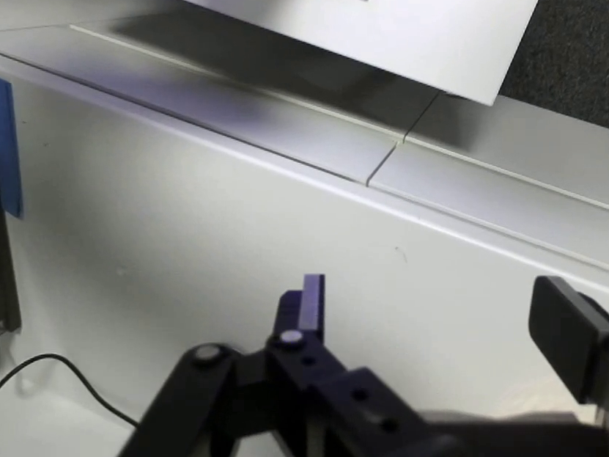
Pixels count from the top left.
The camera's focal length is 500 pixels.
Which is the more distant of point column 579, row 151 and the point at column 183, row 197?
Answer: point column 579, row 151
Do you think point column 152, row 254 or point column 445, row 251 is closer to the camera?
Answer: point column 445, row 251
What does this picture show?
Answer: It shows dark gripper parts in front of plain white panels and a seamed white ledge, with a black cable at the lower left.
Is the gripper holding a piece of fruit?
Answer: No, there is no fruit in the gripper.
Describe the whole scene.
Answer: Smooth white surfaces fill most of the view, with a long ledge crossed by thin seams running diagonally and a white panel jutting in at the top. Dark gripper parts are at the bottom and right, and a thin black cable curves across the lower left. A strip of blue shows at the left edge, and a patch of dark, carpet-like floor is in the top right corner.
